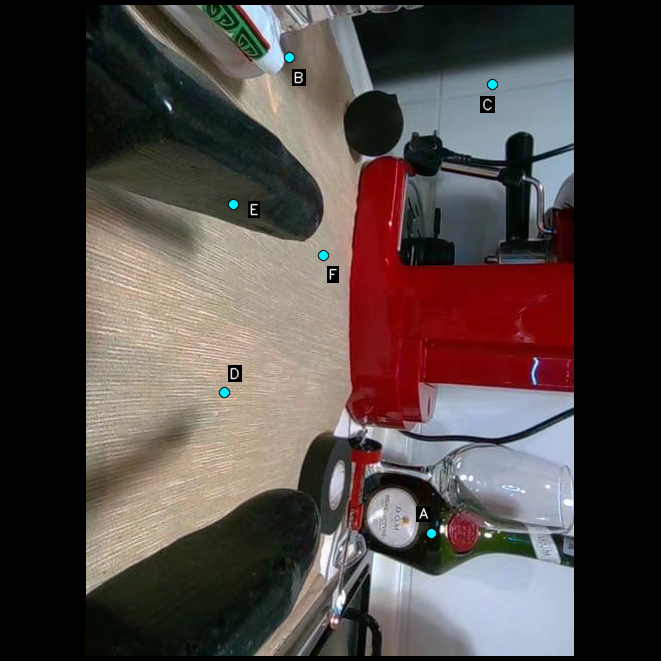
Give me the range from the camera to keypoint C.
60.0 centimetres
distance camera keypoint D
18.6 centimetres
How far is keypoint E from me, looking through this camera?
8.2 centimetres
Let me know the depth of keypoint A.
38.5 centimetres
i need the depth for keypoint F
29.3 centimetres
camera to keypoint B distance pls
23.0 centimetres
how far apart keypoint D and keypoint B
19.0 centimetres
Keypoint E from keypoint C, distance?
67.0 centimetres
